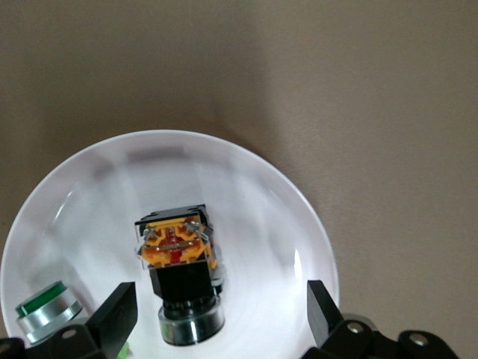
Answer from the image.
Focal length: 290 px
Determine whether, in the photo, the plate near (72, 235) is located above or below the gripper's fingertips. above
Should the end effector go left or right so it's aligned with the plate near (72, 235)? left
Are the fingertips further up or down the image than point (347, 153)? down
